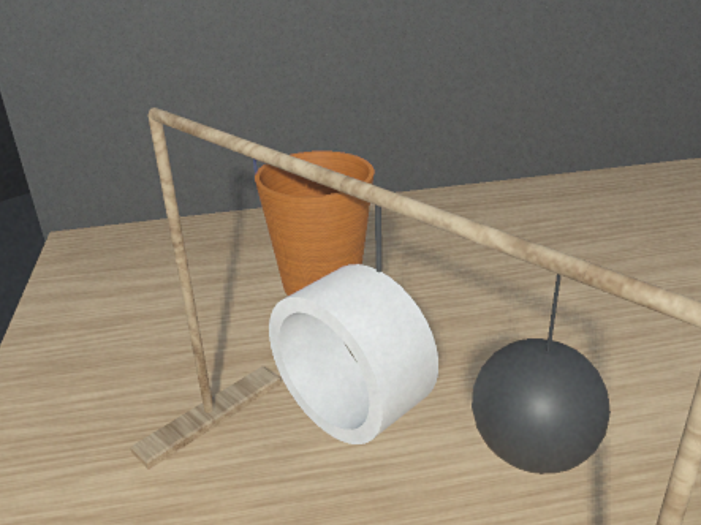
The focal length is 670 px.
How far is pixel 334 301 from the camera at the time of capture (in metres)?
0.366

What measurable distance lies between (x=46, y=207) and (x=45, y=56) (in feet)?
0.765

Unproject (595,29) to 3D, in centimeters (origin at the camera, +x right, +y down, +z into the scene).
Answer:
(38.3, -36.5, 104.5)

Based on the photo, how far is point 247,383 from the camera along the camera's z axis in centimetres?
69.6

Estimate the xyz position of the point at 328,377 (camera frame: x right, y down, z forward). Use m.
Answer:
(-0.014, 0.074, 0.431)

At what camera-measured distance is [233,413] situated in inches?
26.39

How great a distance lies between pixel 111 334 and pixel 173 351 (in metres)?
0.091

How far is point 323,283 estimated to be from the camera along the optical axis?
15.16 inches

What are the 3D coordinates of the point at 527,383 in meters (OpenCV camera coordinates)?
(0.083, 0.056, 0.314)

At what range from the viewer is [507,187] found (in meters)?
1.122

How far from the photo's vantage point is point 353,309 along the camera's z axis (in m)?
0.363

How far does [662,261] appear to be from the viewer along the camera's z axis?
90.1 cm

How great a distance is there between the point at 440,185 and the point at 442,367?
474 millimetres

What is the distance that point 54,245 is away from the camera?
99.9cm

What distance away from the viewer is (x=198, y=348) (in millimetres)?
620
